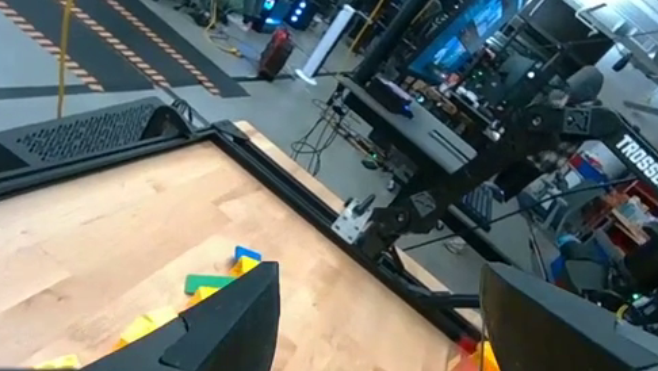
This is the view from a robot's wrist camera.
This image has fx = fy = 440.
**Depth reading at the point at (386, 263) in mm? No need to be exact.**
848 millimeters

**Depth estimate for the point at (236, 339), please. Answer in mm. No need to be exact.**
72 millimeters

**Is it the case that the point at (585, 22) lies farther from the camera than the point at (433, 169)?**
yes

